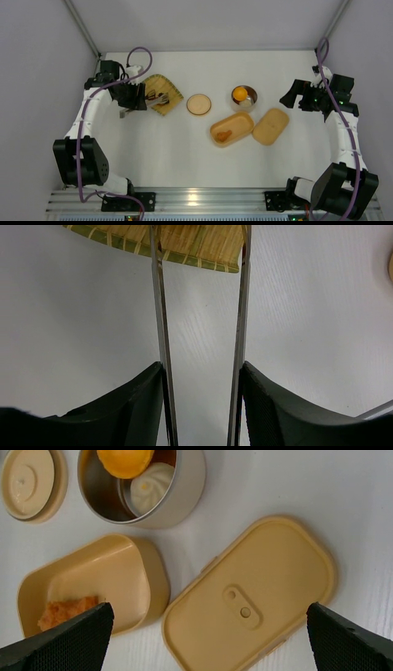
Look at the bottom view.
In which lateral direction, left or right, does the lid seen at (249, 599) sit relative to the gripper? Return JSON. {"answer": "right"}
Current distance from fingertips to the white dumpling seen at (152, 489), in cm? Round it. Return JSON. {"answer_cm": 19}
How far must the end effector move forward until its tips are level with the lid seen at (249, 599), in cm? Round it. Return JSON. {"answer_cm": 9}
